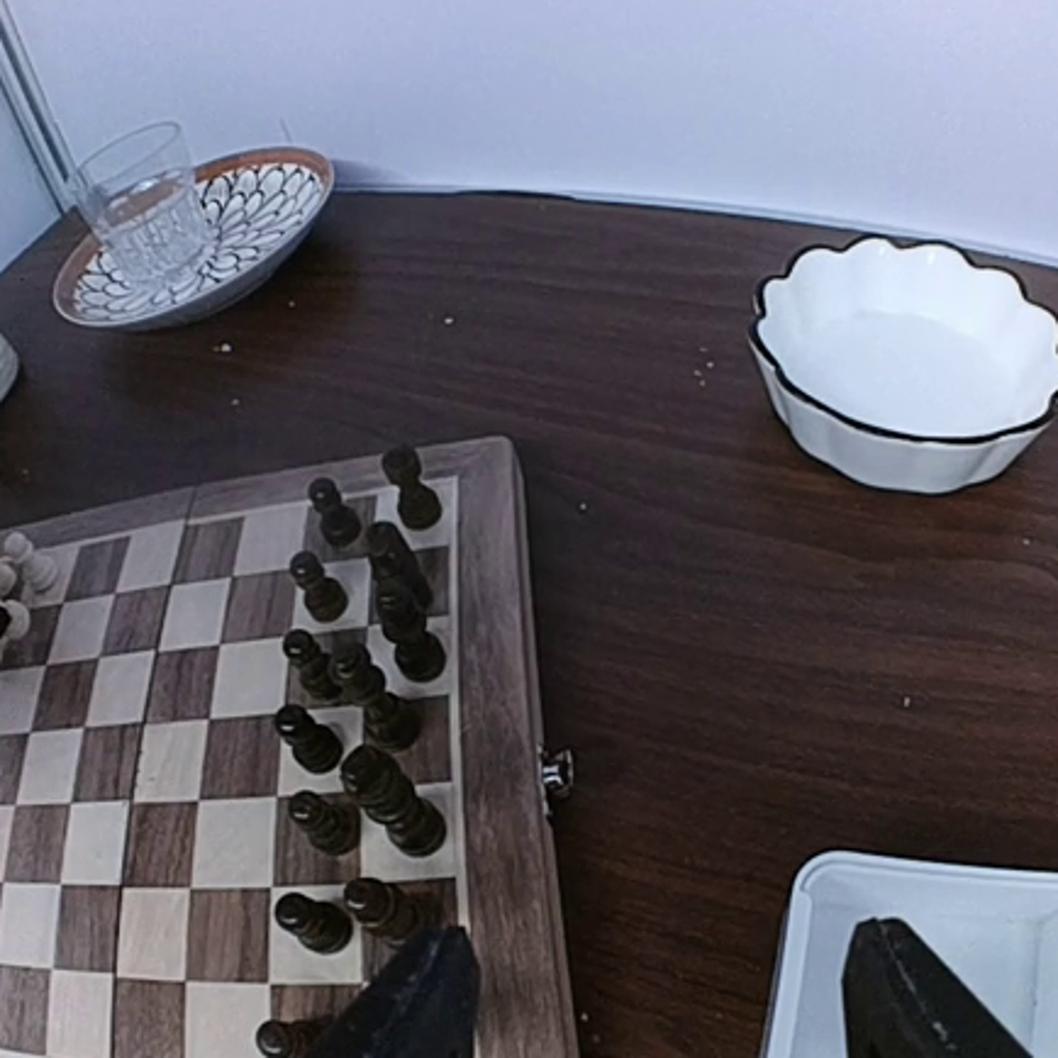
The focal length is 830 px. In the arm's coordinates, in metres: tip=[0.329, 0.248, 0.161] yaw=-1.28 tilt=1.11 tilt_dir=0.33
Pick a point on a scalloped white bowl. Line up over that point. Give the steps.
Scalloped white bowl: pixel (915, 371)
Going straight down, the gripper lands at: (704, 1047)
Gap right in the image ≈ 0.111 m
Gap up in the image ≈ 0.272 m
Image right, in the arm's axes = (cos(yaw), sin(yaw)) = (cos(-1.28), sin(-1.28)) = (0.287, -0.958)
Image up, in the arm's axes = (-sin(yaw), cos(yaw)) = (0.958, 0.287)
Move = gap right × image right + gap up × image up = 0.111 × (0.287, -0.958) + 0.272 × (0.958, 0.287) = (0.292, -0.028) m
New position = tip + move = (0.329, 0.248) + (0.292, -0.028) = (0.621, 0.220) m
Length of the move = √(0.292² + (-0.028)²) = 0.293 m
Lined up already (within 0.02 m)? 0.293 ≥ 0.02, so no
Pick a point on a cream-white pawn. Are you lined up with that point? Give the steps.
Cream-white pawn: pixel (37, 566)
Going straight down, the gripper lands at: (704, 1047)
Gap right in the image ≈ -0.275 m
Gap up in the image ≈ 0.158 m
Image right, in the arm's axes = (cos(yaw), sin(yaw)) = (cos(-1.28), sin(-1.28)) = (0.287, -0.958)
Image up, in the arm's axes = (-sin(yaw), cos(yaw)) = (0.958, 0.287)
Move = gap right × image right + gap up × image up = -0.275 × (0.287, -0.958) + 0.158 × (0.958, 0.287) = (0.072, 0.309) m
New position = tip + move = (0.329, 0.248) + (0.072, 0.309) = (0.401, 0.557) m
Length of the move = √(0.072² + 0.309²) = 0.317 m
Lined up (within 0.02 m)? 0.317 ≥ 0.02, so no
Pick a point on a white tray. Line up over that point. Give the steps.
White tray: pixel (1017, 959)
Going straight down, the gripper lands at: (704, 1047)
Gap right in the image ≈ 0.096 m
Gap up in the image ≈ 0.016 m
Image right, in the arm's axes = (cos(yaw), sin(yaw)) = (cos(-1.28), sin(-1.28)) = (0.287, -0.958)
Image up, in the arm's axes = (-sin(yaw), cos(yaw)) = (0.958, 0.287)
Move = gap right × image right + gap up × image up = 0.096 × (0.287, -0.958) + 0.016 × (0.958, 0.287) = (0.043, -0.087) m
New position = tip + move = (0.329, 0.248) + (0.043, -0.087) = (0.372, 0.161) m
Length of the move = √(0.043² + (-0.087)²) = 0.097 m
Lined up already (within 0.02 m)? 0.097 ≥ 0.02, so no
